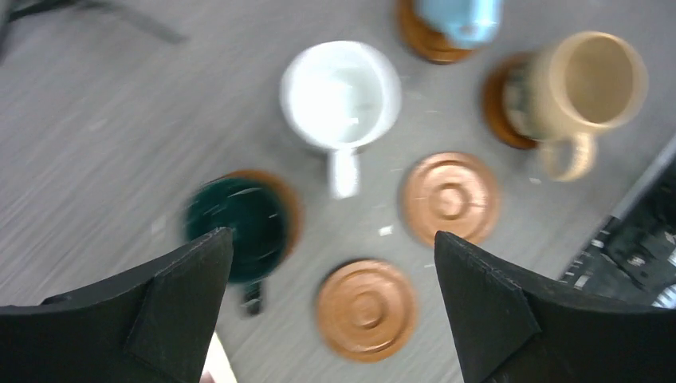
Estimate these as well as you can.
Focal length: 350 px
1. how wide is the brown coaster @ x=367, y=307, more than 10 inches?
no
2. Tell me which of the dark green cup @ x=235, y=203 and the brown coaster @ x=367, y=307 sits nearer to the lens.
the dark green cup
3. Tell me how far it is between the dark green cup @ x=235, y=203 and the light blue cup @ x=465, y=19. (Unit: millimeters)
about 265 millimeters
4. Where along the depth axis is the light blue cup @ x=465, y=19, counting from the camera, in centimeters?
about 30.2 centimeters
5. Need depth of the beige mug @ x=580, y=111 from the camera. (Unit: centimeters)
about 33.4 centimeters
